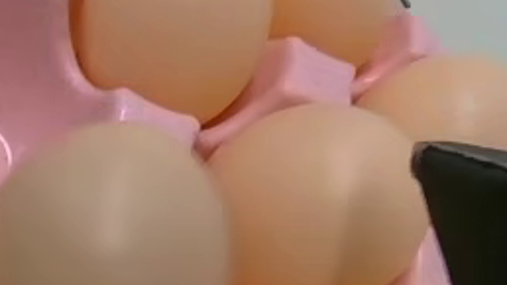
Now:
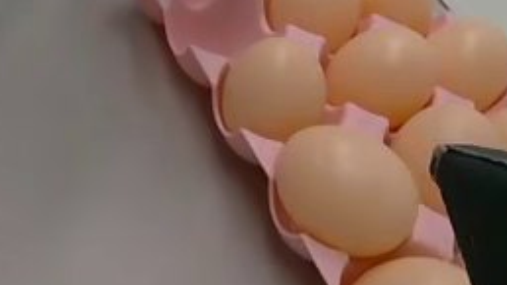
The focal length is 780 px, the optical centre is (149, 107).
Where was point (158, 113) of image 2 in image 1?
out of view
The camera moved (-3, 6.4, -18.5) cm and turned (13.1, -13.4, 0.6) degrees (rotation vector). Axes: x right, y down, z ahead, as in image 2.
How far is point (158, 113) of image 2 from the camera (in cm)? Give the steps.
Same point in image 1: out of view, so can't triangulate
Depth: about 32.5 cm
